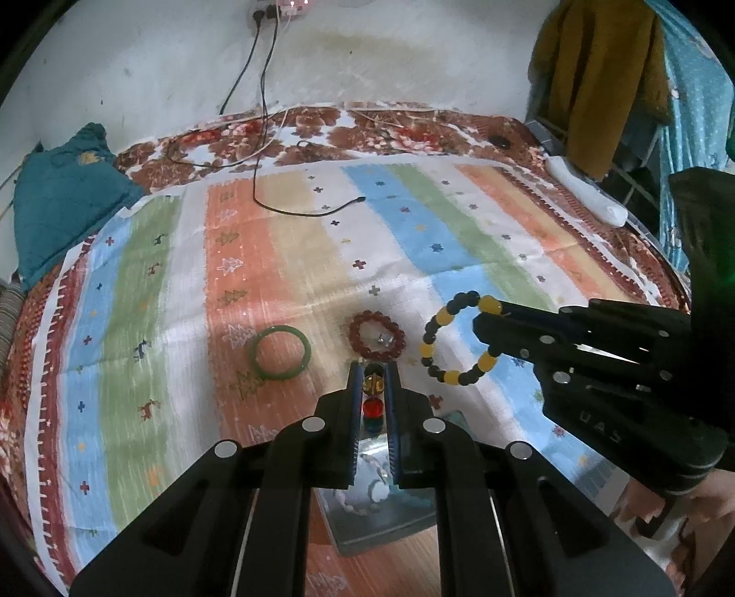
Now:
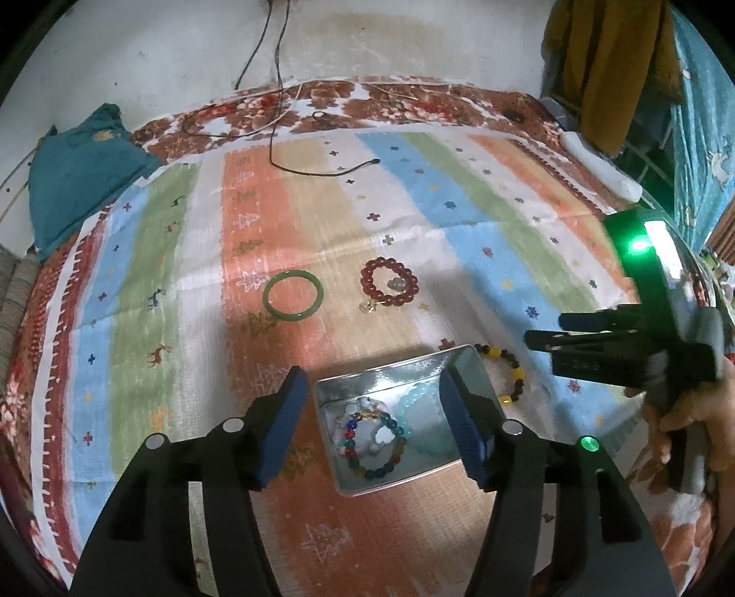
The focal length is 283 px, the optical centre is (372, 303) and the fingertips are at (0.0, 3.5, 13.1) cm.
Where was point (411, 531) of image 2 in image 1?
[405, 577]
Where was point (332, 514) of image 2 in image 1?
[329, 564]
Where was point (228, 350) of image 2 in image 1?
[218, 410]
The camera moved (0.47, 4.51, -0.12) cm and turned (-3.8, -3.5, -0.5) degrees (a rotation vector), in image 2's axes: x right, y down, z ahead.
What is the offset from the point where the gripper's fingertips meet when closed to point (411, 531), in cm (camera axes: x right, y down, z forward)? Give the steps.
In image 1: (405, 577)
Lens distortion: too large to triangulate
Estimated depth ≈ 18.5 cm
Right of the camera ≈ 3.3 cm
Down from the camera ≈ 19.8 cm
From the fingertips = (right, down, depth) - fingertips = (3.3, 19.8, 18.5) - (0.0, 3.5, 13.1) = (3.3, 16.3, 5.4) cm
Would closing now pinch that exact spot? no
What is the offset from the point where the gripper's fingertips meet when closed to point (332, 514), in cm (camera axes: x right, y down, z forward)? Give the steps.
In image 1: (329, 564)
Lens distortion: too large to triangulate
Estimated depth ≈ 19.2 cm
Right of the camera ≈ -3.5 cm
Down from the camera ≈ 18.2 cm
From the fingertips = (right, down, depth) - fingertips = (-3.5, 18.2, 19.2) - (0.0, 3.5, 13.1) = (-3.5, 14.7, 6.1) cm
Would closing now pinch that exact spot? no
